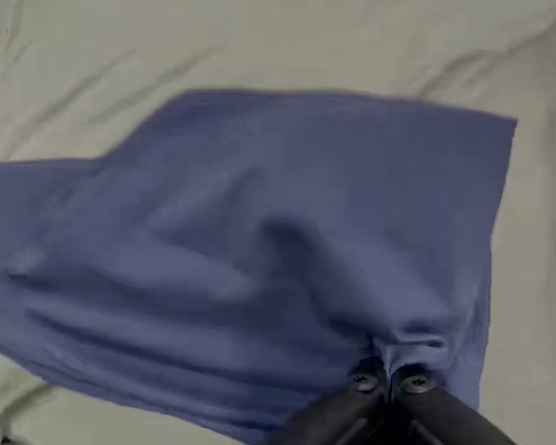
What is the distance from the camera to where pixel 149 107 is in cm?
23.3

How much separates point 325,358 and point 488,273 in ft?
0.266

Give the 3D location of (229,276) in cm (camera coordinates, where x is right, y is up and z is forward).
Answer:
(-2.1, -2.2, 14.8)

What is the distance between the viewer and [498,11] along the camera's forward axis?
20.5 cm

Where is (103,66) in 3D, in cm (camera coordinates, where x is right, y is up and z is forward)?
(-16.5, 13.2, 28.1)

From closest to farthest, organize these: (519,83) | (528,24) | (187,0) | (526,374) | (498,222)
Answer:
(526,374) < (498,222) < (519,83) < (528,24) < (187,0)

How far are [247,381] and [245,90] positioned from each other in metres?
0.163

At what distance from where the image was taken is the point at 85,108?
258 millimetres

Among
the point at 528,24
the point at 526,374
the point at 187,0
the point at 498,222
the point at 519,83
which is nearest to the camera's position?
the point at 526,374

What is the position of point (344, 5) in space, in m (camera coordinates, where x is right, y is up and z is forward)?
(0.042, 0.170, 0.241)

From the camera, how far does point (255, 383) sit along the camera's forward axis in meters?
0.125

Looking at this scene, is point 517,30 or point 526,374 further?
point 517,30

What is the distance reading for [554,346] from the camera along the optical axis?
114 mm

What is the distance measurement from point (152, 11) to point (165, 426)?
0.346m

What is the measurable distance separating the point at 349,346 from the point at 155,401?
0.292 feet

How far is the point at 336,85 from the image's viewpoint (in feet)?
0.661

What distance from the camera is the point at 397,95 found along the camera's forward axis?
18.6 centimetres

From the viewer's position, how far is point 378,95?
0.187 metres

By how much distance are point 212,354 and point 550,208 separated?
17.1 cm

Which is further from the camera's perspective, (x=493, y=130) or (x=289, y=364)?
(x=493, y=130)

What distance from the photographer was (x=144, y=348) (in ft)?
0.457

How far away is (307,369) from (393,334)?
0.034 m
